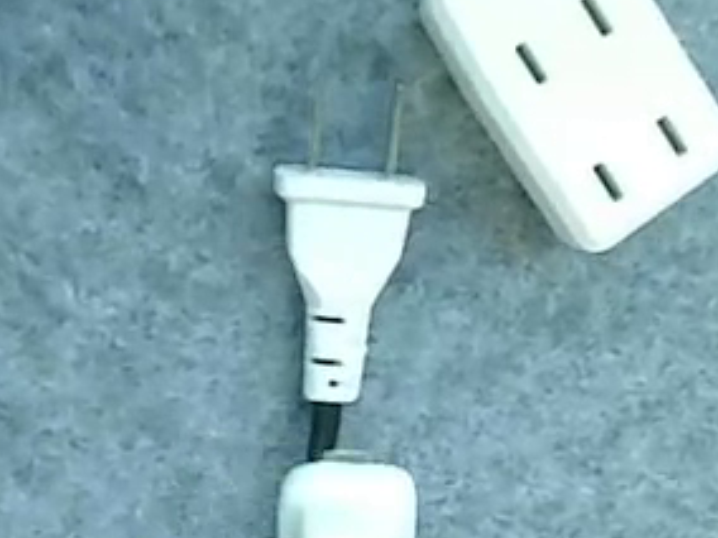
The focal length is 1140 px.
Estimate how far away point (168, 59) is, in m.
0.184
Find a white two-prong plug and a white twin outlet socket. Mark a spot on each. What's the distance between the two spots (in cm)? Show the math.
White two-prong plug: pixel (350, 241), depth ≈ 18.5 cm
White twin outlet socket: pixel (577, 66), depth ≈ 17.3 cm
Gap in the image plane ≈ 4.3 cm
Depth gap = 18.5 - 17.3 = 1.2 cm
Distance = sqrt(gap in the image plane^2 + depth gap^2) = sqrt(4.3^2 + 1.2^2) = 4.5 cm
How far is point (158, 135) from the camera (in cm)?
18.7
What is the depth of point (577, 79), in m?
0.174
